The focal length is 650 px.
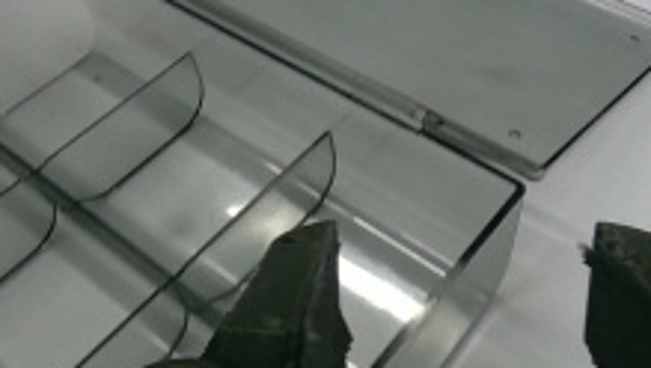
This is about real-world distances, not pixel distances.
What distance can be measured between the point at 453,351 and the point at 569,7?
15.0 cm

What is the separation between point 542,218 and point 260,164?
0.091m

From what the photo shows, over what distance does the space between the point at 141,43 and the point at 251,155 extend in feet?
0.211

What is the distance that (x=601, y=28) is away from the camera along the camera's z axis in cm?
23.5

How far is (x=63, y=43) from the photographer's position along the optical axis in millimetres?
252

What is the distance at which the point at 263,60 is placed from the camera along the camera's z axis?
18.6 centimetres

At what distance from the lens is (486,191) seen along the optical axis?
0.523 ft

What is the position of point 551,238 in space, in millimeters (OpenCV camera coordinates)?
(67, 16, 184)

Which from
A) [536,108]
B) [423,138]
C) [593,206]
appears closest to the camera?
[423,138]

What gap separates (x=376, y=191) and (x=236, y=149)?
0.051 metres

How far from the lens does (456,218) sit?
0.187m

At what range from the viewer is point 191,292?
170 millimetres

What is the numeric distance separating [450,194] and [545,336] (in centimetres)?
4.7

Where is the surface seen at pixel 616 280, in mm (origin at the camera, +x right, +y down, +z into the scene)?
(40, 13, 84)

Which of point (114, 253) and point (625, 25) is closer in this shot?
point (114, 253)

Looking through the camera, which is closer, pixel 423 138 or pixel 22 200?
pixel 423 138

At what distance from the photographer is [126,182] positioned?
0.717ft

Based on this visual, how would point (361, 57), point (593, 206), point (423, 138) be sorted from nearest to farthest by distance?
point (423, 138) → point (593, 206) → point (361, 57)

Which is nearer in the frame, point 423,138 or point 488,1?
point 423,138

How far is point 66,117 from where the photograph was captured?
242mm

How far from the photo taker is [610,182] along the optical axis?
0.193m

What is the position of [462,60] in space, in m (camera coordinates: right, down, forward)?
(0.050, -0.045, 0.235)

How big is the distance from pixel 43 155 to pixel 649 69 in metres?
0.210
